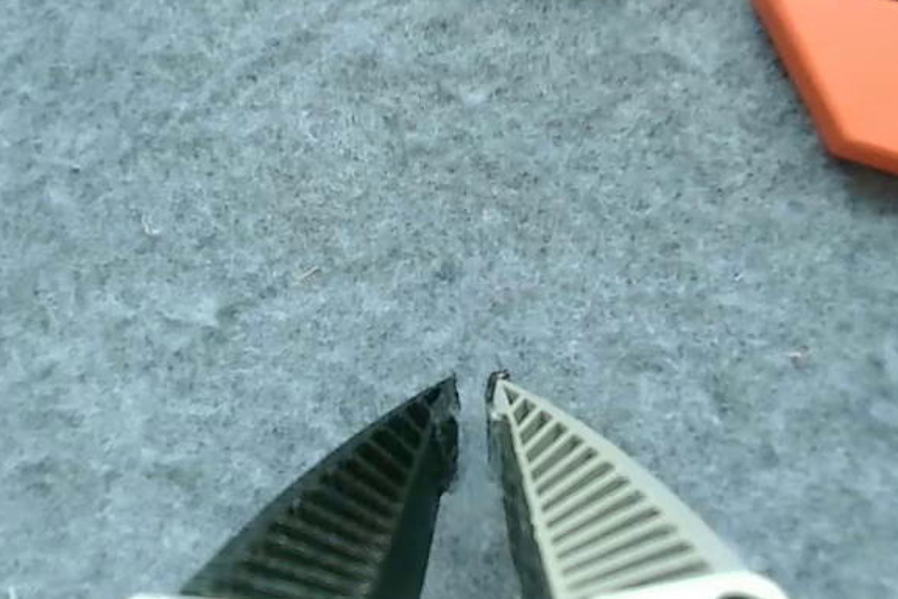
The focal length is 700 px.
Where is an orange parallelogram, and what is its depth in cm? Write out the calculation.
Pixel: (890, 74)
Opposite edges: (851, 159), (895, 0)
Size in the image = √((895 − 851)² + (159 − 0)²) = 165 px
True size ≈ 2.6 cm
Depth = focal length × true size / size in the image = 700 × 2.6 / 165 = 11.0 cm
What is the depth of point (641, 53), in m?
0.129
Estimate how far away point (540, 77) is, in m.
0.132
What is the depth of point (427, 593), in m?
0.131
